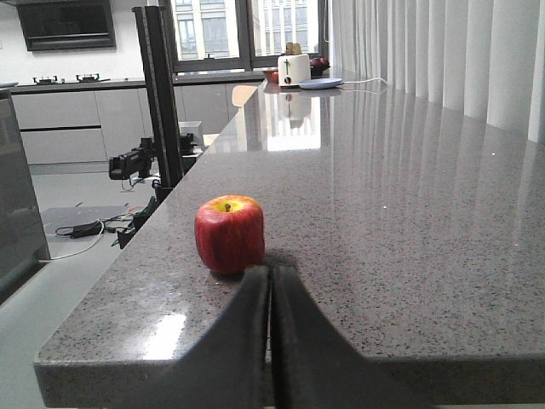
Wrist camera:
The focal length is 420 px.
Q1. How much is the width of the apple?
Options: 6 centimeters | 4 centimeters
A1. 6 centimeters

Q2. In terms of distance to the camera, which is greater: the toaster or the apple?
Options: the toaster | the apple
A2. the toaster

